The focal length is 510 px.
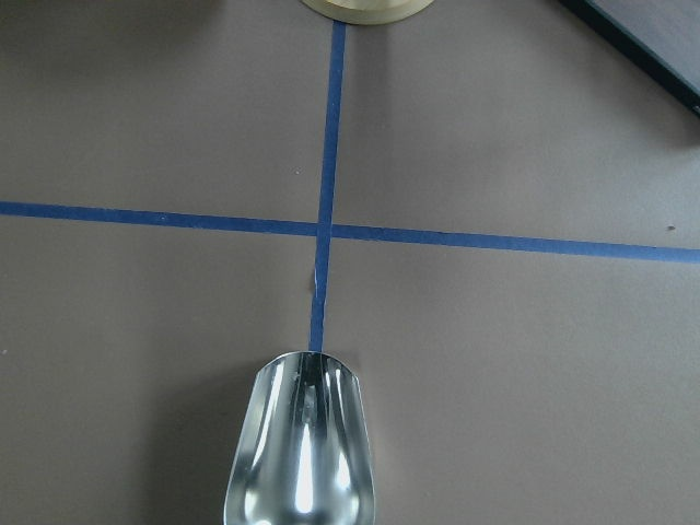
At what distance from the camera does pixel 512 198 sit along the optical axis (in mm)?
378

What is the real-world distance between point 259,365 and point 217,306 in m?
0.053

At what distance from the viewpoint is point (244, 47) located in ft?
1.250

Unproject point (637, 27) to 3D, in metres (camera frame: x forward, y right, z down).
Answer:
(0.376, 0.213, -0.174)

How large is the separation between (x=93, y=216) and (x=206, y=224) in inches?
3.26

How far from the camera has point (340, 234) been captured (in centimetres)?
37.5

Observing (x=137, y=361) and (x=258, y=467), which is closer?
(x=258, y=467)

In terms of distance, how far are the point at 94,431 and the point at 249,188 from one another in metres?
0.208

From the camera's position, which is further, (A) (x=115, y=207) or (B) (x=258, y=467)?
(A) (x=115, y=207)

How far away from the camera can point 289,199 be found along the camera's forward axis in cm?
37.6

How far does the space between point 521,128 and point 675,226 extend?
138 mm

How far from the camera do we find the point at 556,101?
0.383 m

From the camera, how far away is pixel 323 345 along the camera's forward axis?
0.371 m

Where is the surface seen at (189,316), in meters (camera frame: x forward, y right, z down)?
(0.370, -0.118, 0.041)

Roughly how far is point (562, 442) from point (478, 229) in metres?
0.168

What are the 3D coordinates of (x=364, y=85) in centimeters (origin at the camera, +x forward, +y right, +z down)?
(38.1, 1.0, -13.2)

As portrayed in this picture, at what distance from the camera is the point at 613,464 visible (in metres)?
0.370

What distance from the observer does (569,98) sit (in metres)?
0.383

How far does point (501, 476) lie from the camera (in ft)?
1.206

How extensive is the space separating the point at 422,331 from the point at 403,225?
8.0cm
